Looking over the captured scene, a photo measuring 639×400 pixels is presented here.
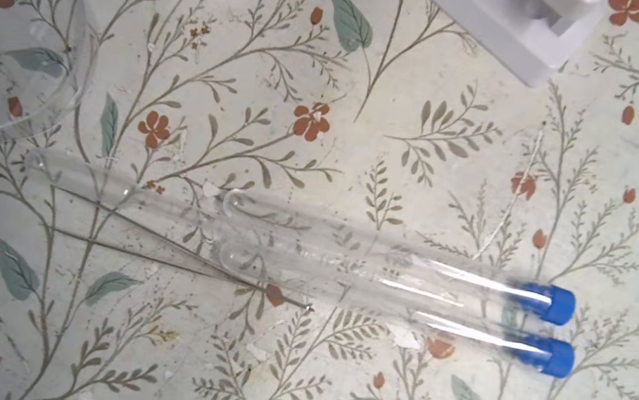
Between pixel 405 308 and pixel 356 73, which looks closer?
pixel 405 308

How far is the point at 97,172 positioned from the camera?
22.1cm

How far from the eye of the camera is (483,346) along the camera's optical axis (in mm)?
220

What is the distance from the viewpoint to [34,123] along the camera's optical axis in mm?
223

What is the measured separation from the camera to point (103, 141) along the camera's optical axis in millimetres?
224

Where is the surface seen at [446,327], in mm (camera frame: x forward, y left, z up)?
(219, -57, -55)

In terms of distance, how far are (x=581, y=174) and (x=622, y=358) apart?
8.2 centimetres

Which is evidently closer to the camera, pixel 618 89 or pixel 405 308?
pixel 405 308

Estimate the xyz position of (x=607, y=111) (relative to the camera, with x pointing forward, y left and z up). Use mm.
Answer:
(246, -137, 38)

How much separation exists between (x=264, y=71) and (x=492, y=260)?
0.14 meters

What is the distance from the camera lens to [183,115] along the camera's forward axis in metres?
0.23

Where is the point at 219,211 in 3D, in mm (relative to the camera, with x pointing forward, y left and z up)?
(222, 48, -6)

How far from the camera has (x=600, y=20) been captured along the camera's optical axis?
0.25 metres

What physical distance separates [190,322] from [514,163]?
0.17 m

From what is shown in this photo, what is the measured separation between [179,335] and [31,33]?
15.7 cm

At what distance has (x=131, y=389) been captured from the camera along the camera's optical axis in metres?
0.20

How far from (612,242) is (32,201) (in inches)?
10.83

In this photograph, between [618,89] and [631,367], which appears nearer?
[631,367]

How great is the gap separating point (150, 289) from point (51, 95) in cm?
10.2

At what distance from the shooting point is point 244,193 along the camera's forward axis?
0.22 m

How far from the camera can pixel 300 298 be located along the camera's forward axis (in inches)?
8.59
